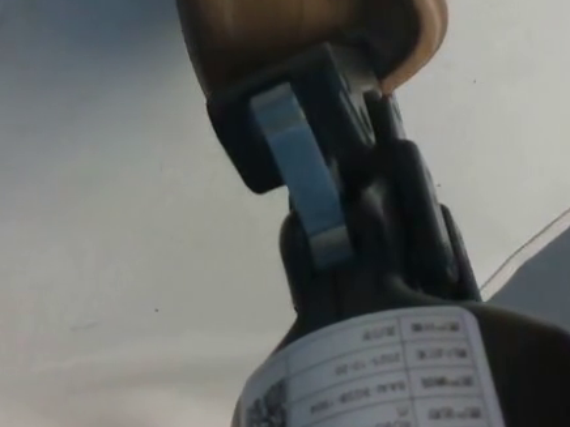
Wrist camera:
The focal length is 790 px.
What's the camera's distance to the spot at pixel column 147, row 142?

About 33 centimeters.

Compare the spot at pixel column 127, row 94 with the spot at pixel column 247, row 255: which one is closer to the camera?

The spot at pixel column 127, row 94.

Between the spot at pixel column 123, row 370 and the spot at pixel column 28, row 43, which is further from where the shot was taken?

The spot at pixel column 123, row 370.

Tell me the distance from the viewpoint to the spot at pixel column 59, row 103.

About 29 centimeters.

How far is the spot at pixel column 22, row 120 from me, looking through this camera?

About 29 centimeters.

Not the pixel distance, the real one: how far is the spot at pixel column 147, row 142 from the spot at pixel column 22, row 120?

About 5 centimeters.

